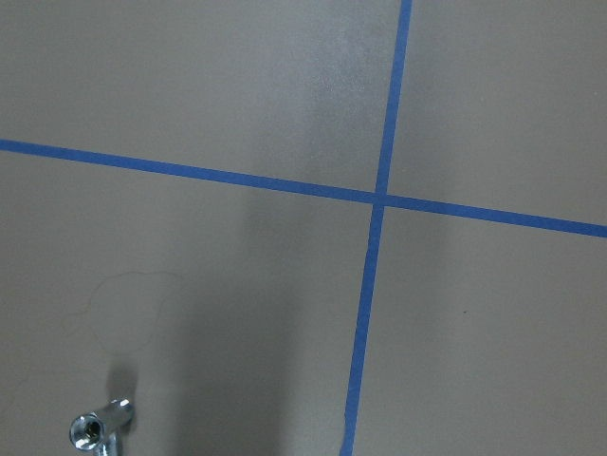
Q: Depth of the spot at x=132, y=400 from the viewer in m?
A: 0.358 m
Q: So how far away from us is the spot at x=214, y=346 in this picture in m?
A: 0.362 m
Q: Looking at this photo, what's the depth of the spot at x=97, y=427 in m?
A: 0.312 m
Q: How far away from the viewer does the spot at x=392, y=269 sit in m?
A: 0.369 m
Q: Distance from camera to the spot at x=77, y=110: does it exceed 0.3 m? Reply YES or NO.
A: YES
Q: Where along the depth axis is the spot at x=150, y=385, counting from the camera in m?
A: 0.359 m
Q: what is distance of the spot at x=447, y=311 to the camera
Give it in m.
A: 0.363 m
